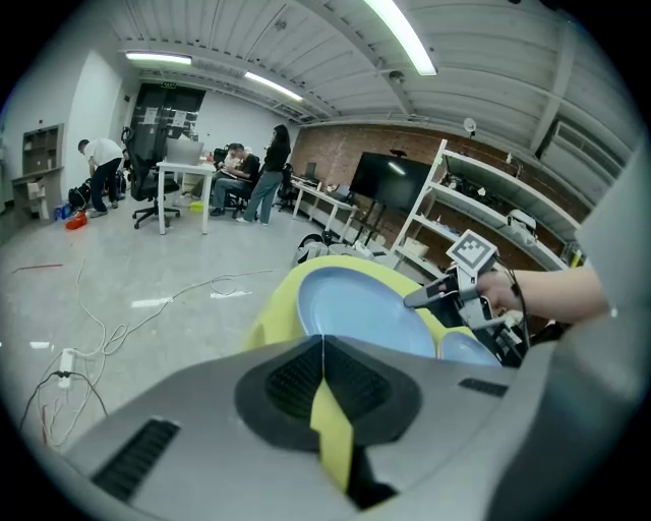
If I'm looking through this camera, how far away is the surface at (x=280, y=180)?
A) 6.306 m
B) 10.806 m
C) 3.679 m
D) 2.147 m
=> D)
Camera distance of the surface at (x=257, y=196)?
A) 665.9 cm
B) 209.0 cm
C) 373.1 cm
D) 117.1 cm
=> B)
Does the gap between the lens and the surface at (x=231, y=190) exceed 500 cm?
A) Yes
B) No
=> B)
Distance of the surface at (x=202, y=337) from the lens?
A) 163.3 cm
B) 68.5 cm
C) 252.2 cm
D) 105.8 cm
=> B)
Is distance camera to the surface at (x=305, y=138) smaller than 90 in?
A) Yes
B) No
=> B)
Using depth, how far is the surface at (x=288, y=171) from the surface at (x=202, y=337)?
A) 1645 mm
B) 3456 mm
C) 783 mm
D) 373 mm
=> B)
